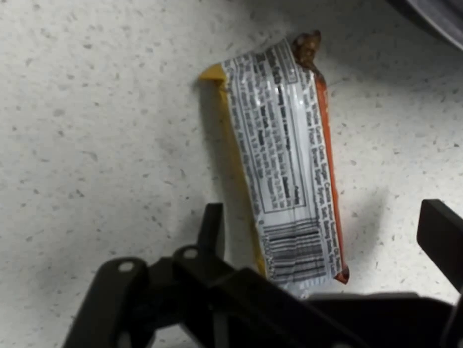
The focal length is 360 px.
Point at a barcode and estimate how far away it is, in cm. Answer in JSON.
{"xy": [293, 236], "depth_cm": 15.6}
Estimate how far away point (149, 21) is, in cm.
14.4
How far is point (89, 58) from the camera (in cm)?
14.7
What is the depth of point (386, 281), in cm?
20.3
